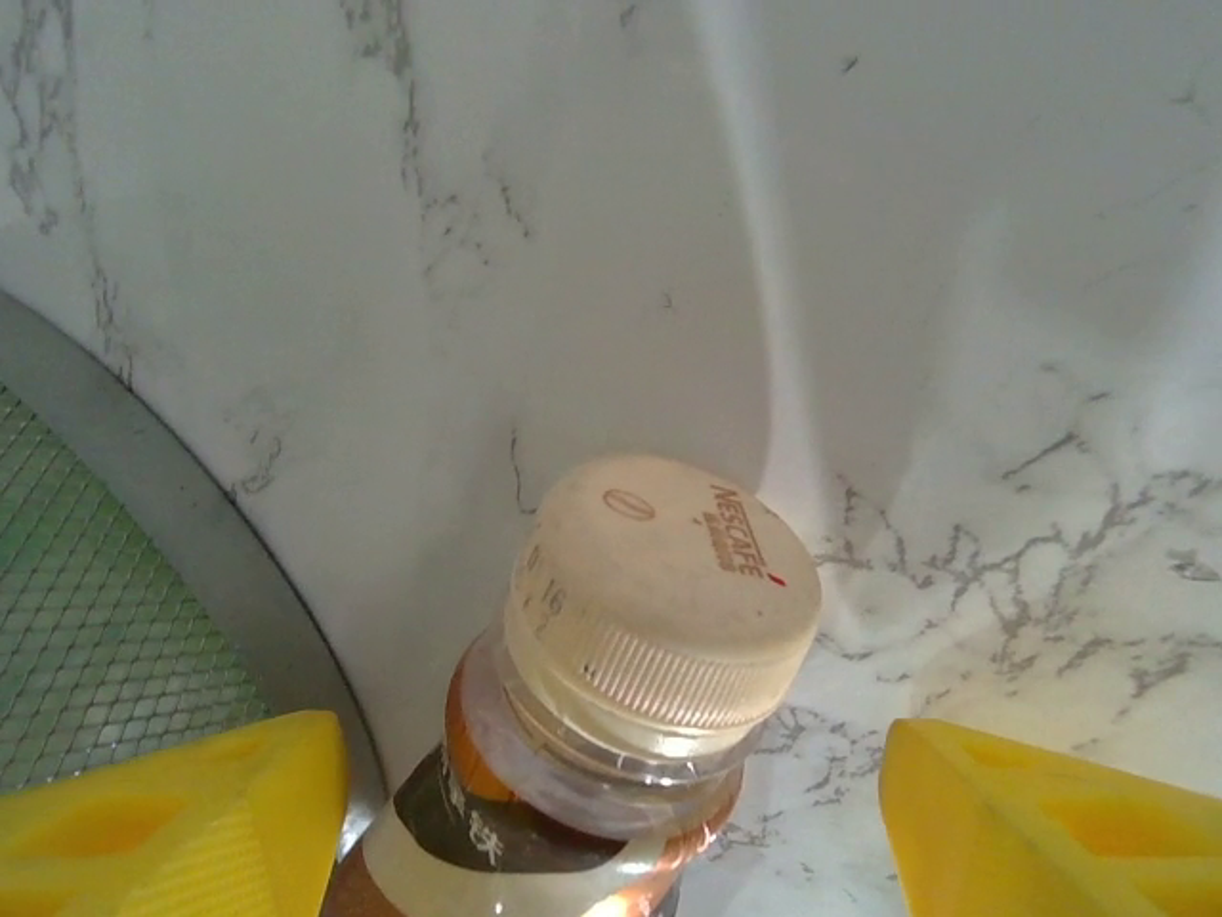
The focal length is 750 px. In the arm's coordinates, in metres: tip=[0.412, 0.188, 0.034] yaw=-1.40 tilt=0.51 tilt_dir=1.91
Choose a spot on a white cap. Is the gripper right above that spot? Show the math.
White cap: pixel (663, 602)
Spot straight below the gripper: (615, 755)
Gap right in the picture: about 0.007 m
Gap up in the picture: about 0.031 m
Picture right, in the arm's axes = (cos(yaw), sin(yaw)) = (cos(-1.40), sin(-1.40)) = (0.170, -0.985)
Picture up, in the arm's axes = (-sin(yaw), cos(yaw)) = (0.985, 0.170)
Move = gap right * picture right + gap up * picture up = 0.007 * (0.170, -0.985) + 0.031 * (0.985, 0.170) = (0.032, -0.002) m
Goal = tip + move = (0.412, 0.188) + (0.032, -0.002) = (0.444, 0.186) m
Length of the move = sqrt(0.032^2 + (-0.002)^2) = 0.032 m
Lined up (within 0.02 m)? 0.032 >= 0.02, so no
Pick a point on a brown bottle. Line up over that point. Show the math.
Brown bottle: pixel (608, 707)
Spot straight below the gripper: (615, 755)
Gap right in the picture: about 0.005 m
Gap up in the picture: about 0.022 m
Picture right, in the arm's axes = (cos(yaw), sin(yaw)) = (cos(-1.40), sin(-1.40)) = (0.170, -0.985)
Picture up, in the arm's axes = (-sin(yaw), cos(yaw)) = (0.985, 0.170)
Move = gap right * picture right + gap up * picture up = 0.005 * (0.170, -0.985) + 0.022 * (0.985, 0.170) = (0.023, -0.001) m
Goal = tip + move = (0.412, 0.188) + (0.023, -0.001) = (0.435, 0.187) m
Length of the move = sqrt(0.023^2 + (-0.001)^2) = 0.023 m
Lined up before the move (within 0.02 m)? 0.023 >= 0.02, so no
